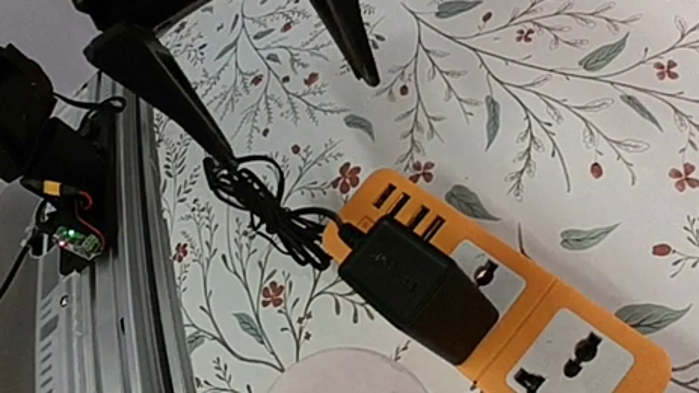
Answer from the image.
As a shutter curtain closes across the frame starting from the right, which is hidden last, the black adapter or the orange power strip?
The black adapter.
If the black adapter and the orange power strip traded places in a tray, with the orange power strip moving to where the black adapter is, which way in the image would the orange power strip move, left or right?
Left.
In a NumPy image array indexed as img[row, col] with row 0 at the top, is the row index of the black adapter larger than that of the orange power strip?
No.
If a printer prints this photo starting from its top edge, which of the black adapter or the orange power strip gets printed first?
The black adapter.
